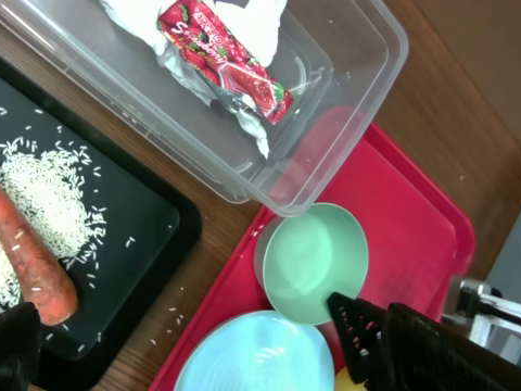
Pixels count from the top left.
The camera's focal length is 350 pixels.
For the fingers to point straight at the pale blue plate at (263, 353), how much horizontal and vertical travel is needed (cm)? No need to be exact. Number only. Positive means left and down. (-5, 24)
if the hand moves 29 centimeters straight ahead, does it still fall short of the pale blue plate at (263, 353) no
